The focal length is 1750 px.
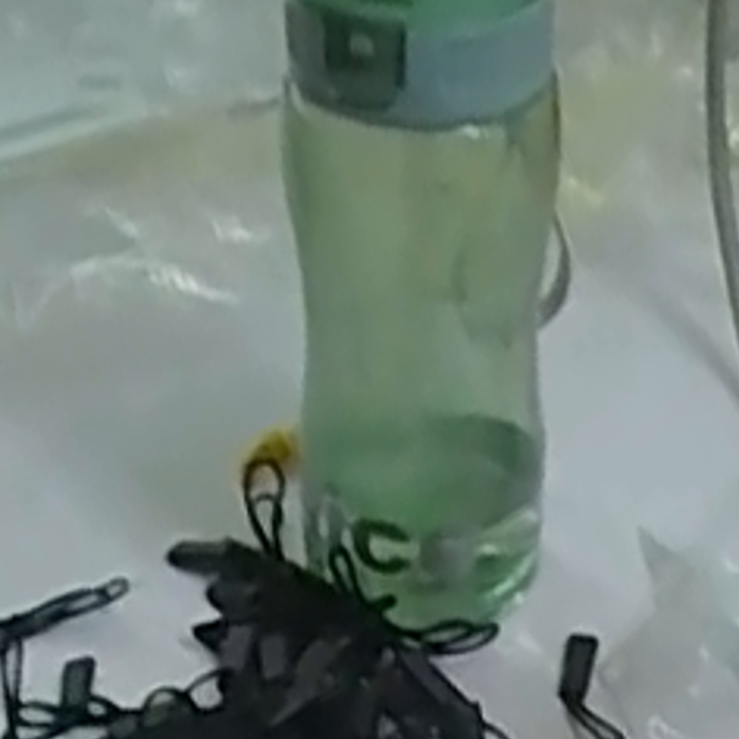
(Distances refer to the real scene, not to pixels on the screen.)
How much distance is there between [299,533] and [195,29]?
33.9 centimetres

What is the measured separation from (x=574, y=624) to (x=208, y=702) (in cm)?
11.6

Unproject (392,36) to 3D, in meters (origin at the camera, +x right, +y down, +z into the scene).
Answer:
(0.006, -0.077, 0.411)

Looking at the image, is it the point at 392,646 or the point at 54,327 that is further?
the point at 54,327

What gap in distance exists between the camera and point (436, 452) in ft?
1.701

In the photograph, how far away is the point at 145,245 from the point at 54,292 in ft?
0.145

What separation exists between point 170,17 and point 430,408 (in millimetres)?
337

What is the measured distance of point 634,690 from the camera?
1.398 ft

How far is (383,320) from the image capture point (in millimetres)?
507

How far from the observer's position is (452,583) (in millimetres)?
507

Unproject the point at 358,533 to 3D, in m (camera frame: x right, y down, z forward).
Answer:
(-0.003, 0.047, 0.495)

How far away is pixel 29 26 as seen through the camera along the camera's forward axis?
2.670 feet

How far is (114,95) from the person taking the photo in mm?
787

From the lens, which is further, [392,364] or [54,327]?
[54,327]

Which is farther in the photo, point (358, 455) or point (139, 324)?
point (139, 324)

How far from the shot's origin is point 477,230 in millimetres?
506

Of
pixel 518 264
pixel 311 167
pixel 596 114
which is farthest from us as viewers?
pixel 596 114

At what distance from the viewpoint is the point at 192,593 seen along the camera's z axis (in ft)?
1.715

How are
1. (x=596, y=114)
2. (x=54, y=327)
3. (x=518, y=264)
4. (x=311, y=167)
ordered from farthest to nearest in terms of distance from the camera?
(x=596, y=114), (x=54, y=327), (x=518, y=264), (x=311, y=167)

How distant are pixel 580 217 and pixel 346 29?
301mm

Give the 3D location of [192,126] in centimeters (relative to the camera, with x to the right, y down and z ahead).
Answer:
(-6.8, -9.3, 68.7)

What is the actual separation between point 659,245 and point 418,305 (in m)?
0.221

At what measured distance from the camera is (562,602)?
526mm
